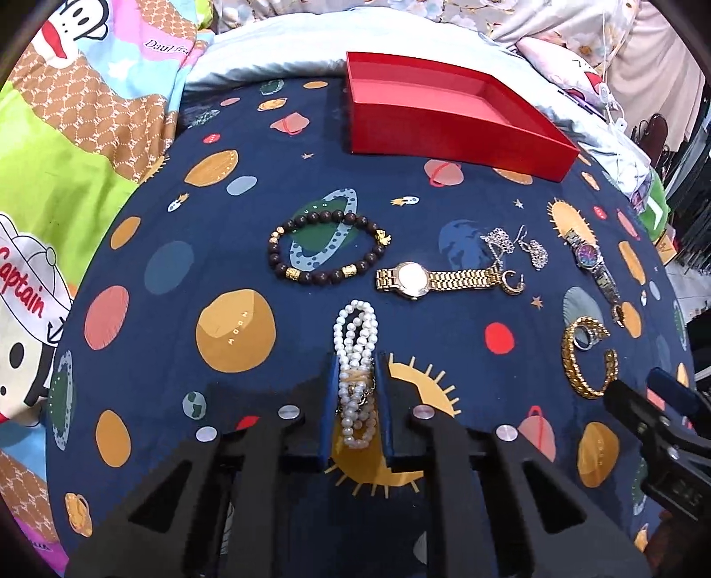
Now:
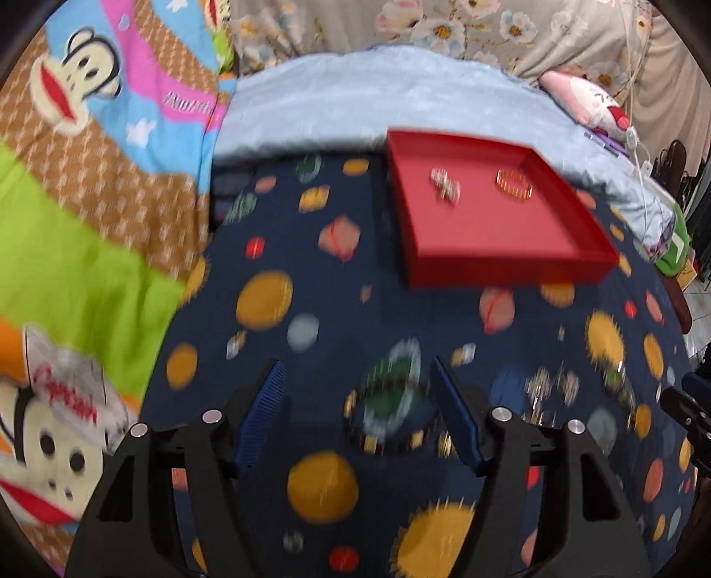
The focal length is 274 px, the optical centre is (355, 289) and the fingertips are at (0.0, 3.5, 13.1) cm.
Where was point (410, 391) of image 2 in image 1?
[344, 228]
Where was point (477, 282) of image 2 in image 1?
[424, 155]
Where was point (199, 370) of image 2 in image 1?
[140, 229]
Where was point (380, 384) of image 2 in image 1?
[311, 217]
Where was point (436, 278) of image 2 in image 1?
[377, 139]
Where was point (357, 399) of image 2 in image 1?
[285, 233]
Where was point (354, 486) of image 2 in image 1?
[272, 324]
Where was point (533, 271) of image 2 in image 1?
[484, 153]
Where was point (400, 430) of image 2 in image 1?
[330, 262]
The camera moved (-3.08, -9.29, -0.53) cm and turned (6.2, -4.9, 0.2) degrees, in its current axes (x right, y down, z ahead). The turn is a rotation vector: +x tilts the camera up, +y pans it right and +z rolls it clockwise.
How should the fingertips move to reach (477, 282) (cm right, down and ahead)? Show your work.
In image 1: (424, 155)
Lens distortion: too large to triangulate
Depth ≈ 22.1 cm
Right of the camera ≈ 10.5 cm
Down from the camera ≈ -0.5 cm
From the fingertips = (right, down, depth) − fingertips = (10.5, -0.5, 22.1) − (0.0, 3.5, 13.1) = (10.5, -4.0, 9.0) cm
Is that point where the fingertips would close? no
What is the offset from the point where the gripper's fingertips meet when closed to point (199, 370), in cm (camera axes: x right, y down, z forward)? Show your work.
In image 1: (140, 229)
Lens distortion: too large to triangulate
Depth ≈ 18.9 cm
Right of the camera ≈ -12.6 cm
Down from the camera ≈ 6.6 cm
From the fingertips = (right, down, depth) − fingertips = (-12.6, 6.6, 18.9) − (0.0, 3.5, 13.1) = (-12.6, 3.1, 5.8) cm
Is that point where the fingertips would close? no
